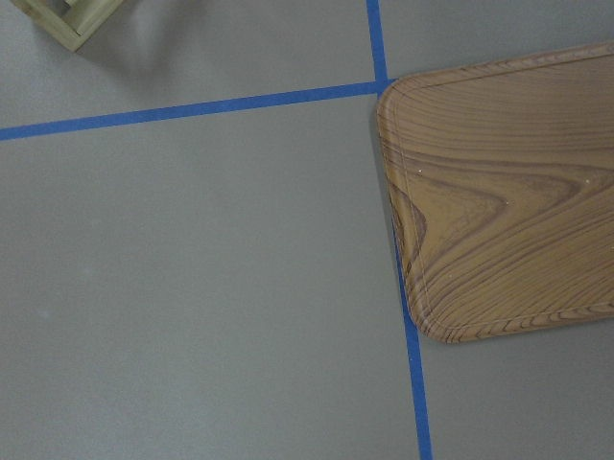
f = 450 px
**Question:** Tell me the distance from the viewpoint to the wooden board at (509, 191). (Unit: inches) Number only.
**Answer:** 13.7

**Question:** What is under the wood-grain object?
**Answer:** A grey surface marked with blue lines is under it.

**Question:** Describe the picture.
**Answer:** A brown wood-grain tray with rounded corners lies on a grey surface marked with blue lines, with part of a pale wooden object at the top left.

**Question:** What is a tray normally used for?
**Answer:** A tray is normally used for carrying or holding items such as food and drinks.

